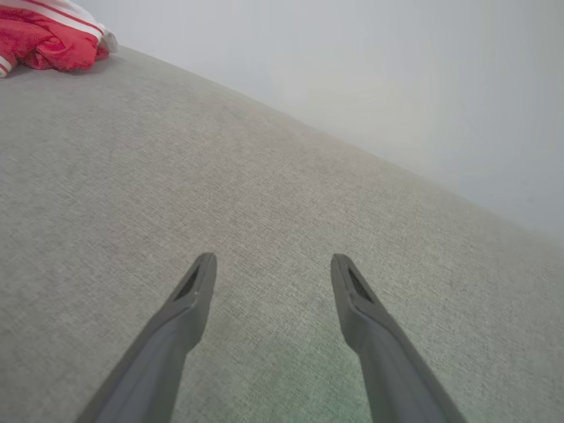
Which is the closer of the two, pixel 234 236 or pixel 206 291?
pixel 206 291

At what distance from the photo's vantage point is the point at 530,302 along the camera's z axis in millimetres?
205

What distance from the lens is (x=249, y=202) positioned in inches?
8.17

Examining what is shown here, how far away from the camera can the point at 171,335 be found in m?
0.07

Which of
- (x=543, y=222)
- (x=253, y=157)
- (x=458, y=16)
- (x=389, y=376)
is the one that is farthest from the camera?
(x=543, y=222)

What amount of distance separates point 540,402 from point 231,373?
0.541ft

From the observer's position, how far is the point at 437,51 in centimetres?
42.3

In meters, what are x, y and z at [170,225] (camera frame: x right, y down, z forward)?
(-0.070, 0.009, 0.178)

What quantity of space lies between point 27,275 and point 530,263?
13.80 inches

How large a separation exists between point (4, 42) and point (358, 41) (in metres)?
0.46

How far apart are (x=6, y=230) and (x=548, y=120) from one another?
23.45 inches

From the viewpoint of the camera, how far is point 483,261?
0.738 ft

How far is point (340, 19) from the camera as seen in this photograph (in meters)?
0.46

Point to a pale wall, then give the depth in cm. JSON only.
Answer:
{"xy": [422, 88], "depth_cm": 45.9}

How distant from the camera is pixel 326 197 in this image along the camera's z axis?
234mm

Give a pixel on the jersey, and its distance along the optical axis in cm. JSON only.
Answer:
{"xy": [10, 34], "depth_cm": 26.9}

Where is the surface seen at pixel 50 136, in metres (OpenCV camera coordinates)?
(-0.184, -0.060, 0.217)

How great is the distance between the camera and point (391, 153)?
0.54 m

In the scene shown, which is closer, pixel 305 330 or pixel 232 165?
pixel 305 330
